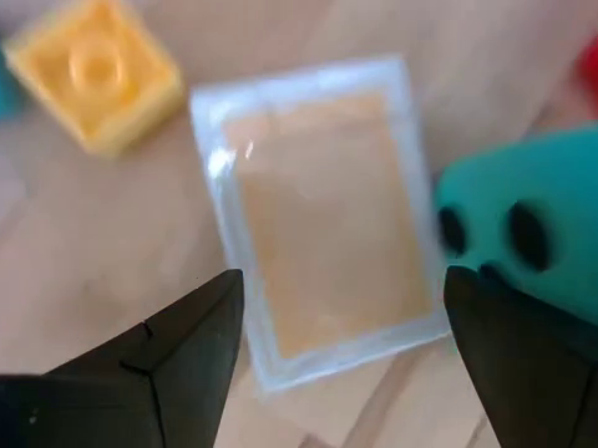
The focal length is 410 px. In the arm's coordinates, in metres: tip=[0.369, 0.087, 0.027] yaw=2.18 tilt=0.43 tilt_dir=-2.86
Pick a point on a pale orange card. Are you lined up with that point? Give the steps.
Pale orange card: pixel (324, 224)
Going straight down, the gripper lands at: (332, 281)
Error right in the image ≈ -0.003 m
Error up in the image ≈ 0.020 m
Image right, in the arm's axes = (cos(yaw), sin(yaw)) = (cos(2.18), sin(2.18)) = (-0.572, 0.820)
Image up, in the arm's axes = (-sin(yaw), cos(yaw)) = (-0.820, -0.572)
Move = error right * image right + error up * image up = -0.003 * (-0.572, 0.820) + 0.020 * (-0.820, -0.572) = (-0.015, -0.014) m
Target = tip + move = (0.369, 0.087) + (-0.015, -0.014) = (0.354, 0.073) m
Length of the move = sqrt((-0.015)^2 + (-0.014)^2) = 0.021 m
Lined up (within 0.02 m)? 0.021 >= 0.02, so no
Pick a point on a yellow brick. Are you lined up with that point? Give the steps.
Yellow brick: pixel (94, 69)
Going straight down, the gripper lands at: (332, 281)
Error right in the image ≈ -0.070 m
Error up in the image ≈ 0.060 m
Image right, in the arm's axes = (cos(yaw), sin(yaw)) = (cos(2.18), sin(2.18)) = (-0.572, 0.820)
Image up, in the arm's axes = (-sin(yaw), cos(yaw)) = (-0.820, -0.572)
Move = error right * image right + error up * image up = -0.070 * (-0.572, 0.820) + 0.060 * (-0.820, -0.572) = (-0.009, -0.092) m
Target = tip + move = (0.369, 0.087) + (-0.009, -0.092) = (0.360, -0.005) m
Length of the move = sqrt((-0.009)^2 + (-0.092)^2) = 0.092 m
Lined up (within 0.02 m)? 0.092 >= 0.02, so no
